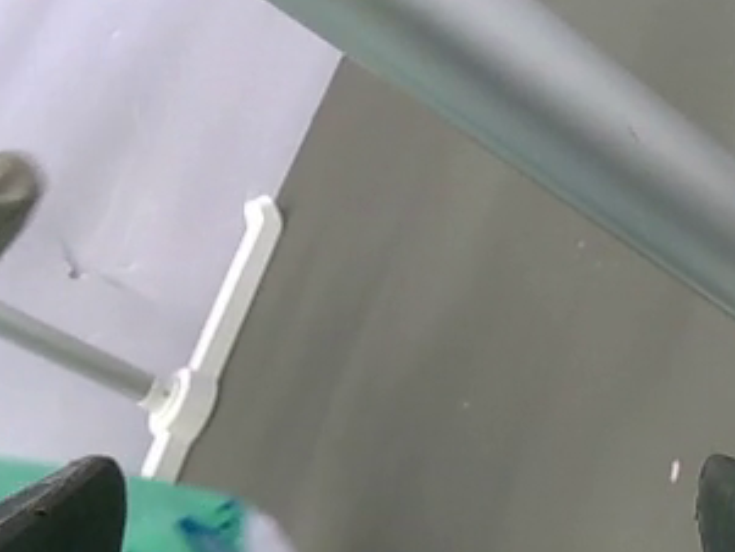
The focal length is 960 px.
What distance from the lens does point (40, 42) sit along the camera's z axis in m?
0.860

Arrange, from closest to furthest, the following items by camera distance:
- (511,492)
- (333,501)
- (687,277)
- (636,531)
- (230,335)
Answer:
(687,277), (636,531), (511,492), (333,501), (230,335)

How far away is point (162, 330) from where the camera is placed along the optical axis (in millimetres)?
878

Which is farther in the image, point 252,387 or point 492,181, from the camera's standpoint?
point 252,387

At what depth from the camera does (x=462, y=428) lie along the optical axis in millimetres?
445

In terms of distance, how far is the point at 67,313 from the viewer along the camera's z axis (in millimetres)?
842

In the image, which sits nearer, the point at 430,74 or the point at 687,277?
the point at 430,74

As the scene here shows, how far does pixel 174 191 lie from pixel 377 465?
0.477 m

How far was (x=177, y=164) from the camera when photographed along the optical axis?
904mm

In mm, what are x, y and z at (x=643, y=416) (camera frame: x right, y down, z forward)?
(104, 53, 352)

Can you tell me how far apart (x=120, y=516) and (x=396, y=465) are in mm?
341

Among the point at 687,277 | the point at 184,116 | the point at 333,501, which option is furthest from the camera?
the point at 184,116

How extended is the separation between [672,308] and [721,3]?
16.7 centimetres

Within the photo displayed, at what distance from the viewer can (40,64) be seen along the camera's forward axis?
33.77 inches

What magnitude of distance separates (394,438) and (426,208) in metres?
0.166

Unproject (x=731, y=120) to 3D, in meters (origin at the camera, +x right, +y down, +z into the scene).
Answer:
(0.153, -0.065, 0.397)

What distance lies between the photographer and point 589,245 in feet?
1.434

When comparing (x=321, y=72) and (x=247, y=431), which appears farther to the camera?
(x=321, y=72)

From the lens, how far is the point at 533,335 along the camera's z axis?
0.436 m

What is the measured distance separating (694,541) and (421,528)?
0.515 feet

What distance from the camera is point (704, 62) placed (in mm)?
434

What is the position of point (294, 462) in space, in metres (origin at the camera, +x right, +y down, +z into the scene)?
(-0.044, 0.113, 0.576)

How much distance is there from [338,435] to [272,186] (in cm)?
44.6
